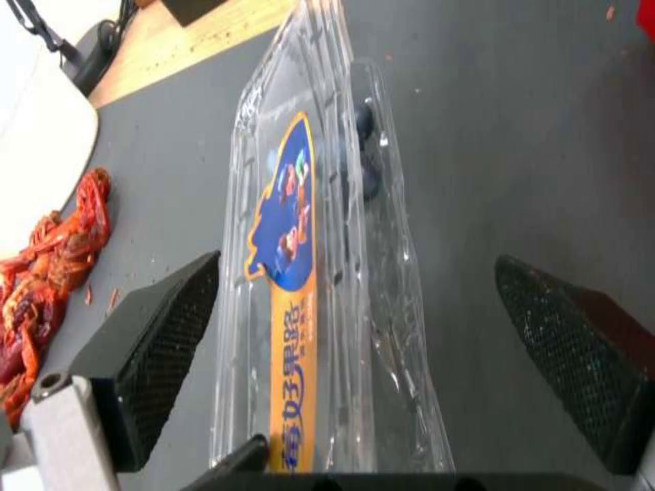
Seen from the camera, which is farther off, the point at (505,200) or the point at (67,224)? The point at (67,224)
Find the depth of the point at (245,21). Around 14.8 inches
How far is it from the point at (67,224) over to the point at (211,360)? Around 10.7 inches
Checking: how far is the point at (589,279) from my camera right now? Around 5.5 inches
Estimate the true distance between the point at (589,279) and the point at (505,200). Around 1.8 inches
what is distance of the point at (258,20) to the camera Around 14.2 inches
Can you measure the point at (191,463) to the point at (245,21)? Around 13.5 inches
